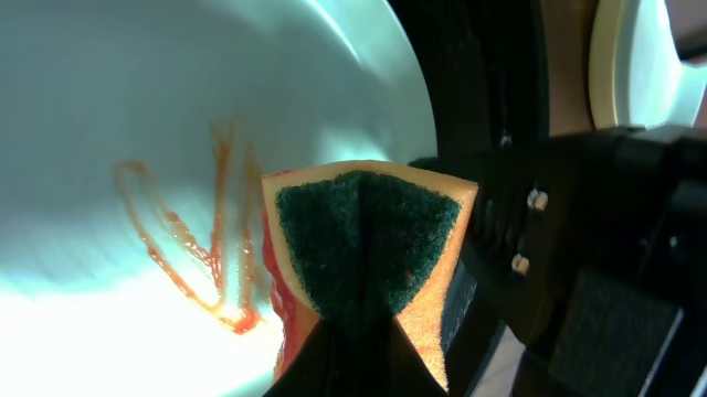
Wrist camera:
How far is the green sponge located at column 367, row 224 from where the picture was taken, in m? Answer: ~0.081 metres
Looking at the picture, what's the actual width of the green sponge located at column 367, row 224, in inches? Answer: ~1.4 inches
